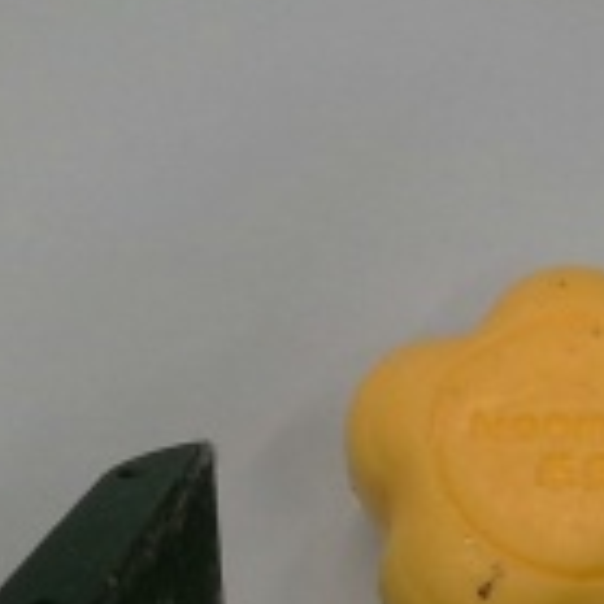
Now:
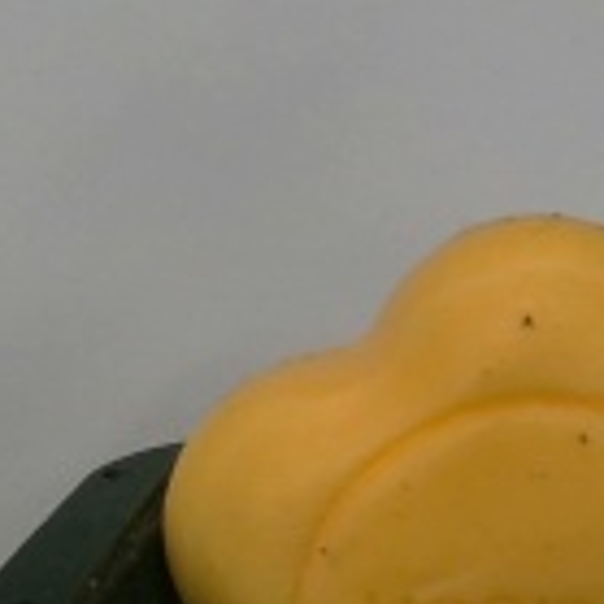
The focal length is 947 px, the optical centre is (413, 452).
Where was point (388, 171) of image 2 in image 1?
[367, 194]
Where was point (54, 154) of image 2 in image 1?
[65, 189]
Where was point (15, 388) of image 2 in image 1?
[25, 392]
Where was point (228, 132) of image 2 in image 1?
[222, 165]
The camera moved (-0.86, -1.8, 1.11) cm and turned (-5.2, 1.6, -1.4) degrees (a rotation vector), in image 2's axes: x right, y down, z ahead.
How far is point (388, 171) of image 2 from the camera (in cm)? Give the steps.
Same point in image 1: (367, 194)
Lens distortion: small
With the camera's turn undone = (367, 194) rotated by (5.2, -1.6, 1.4) degrees = (346, 97)
Parallax in y = 97 - 171 = -74 px
Pixels from centre = 97 - 452 = -355 px
Depth = (focal length * move down - pixels from centre * move ahead) / parallax = (947 * (-1.8) - (-355) * 1.11) / (-74) = (-1704.6 - (-394.05)) / (-74) = -1310.55 / (-74) = 17.7 cm
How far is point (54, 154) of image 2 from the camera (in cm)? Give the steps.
Same point in image 1: (65, 189)
Lens distortion: small
With the camera's turn undone = (65, 189) rotated by (5.2, -1.6, 1.4) degrees = (31, 81)
Parallax in y = 81 - 154 = -73 px
Pixels from centre = 81 - 452 = -371 px
Depth = (focal length * move down - pixels from centre * move ahead) / parallax = (947 * (-1.8) - (-371) * 1.11) / (-73) = (-1704.6 - (-411.81)) / (-73) = -1292.79 / (-73) = 17.7 cm
